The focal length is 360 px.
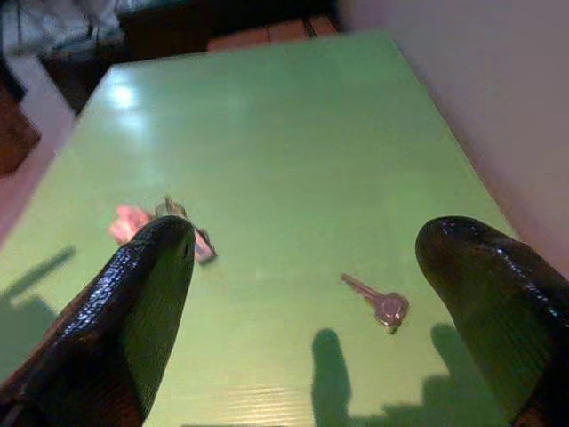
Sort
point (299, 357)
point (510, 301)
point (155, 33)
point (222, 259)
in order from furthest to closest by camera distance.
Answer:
point (155, 33), point (222, 259), point (299, 357), point (510, 301)

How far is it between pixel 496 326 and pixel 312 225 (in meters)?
0.218

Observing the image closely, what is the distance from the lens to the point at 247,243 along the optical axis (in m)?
0.286

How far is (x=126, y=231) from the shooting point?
0.957ft

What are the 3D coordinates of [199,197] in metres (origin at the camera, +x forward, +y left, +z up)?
(0.330, 0.079, 0.013)

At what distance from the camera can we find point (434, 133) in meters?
0.344

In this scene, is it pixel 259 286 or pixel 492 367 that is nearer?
pixel 492 367

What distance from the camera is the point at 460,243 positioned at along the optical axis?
8.4 centimetres

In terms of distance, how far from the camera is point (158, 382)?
77mm

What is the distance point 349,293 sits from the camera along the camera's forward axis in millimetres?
244

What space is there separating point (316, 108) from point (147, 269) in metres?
0.363

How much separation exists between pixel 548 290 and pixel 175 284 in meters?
0.075

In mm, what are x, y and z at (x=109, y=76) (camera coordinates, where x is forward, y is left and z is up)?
(557, 274, 211)

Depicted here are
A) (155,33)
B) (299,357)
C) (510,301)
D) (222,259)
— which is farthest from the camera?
(155,33)

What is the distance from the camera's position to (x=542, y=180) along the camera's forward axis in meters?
0.245

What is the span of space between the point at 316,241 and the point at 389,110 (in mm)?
187

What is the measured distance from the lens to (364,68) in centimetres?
45.1

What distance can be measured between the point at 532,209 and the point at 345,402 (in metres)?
0.193

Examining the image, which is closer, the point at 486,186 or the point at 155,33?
the point at 486,186

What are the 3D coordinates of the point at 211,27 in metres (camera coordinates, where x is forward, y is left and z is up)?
(0.879, 0.183, 0.456)

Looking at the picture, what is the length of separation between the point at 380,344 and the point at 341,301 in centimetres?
3.7

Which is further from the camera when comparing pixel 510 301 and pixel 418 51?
pixel 418 51

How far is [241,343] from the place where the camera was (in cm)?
23.2
